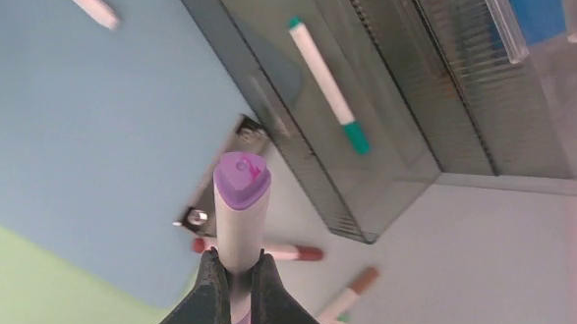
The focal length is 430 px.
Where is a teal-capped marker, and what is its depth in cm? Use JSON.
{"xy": [299, 33], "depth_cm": 32.3}
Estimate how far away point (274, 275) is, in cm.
11.7
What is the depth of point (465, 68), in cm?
25.0
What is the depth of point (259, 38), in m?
0.328
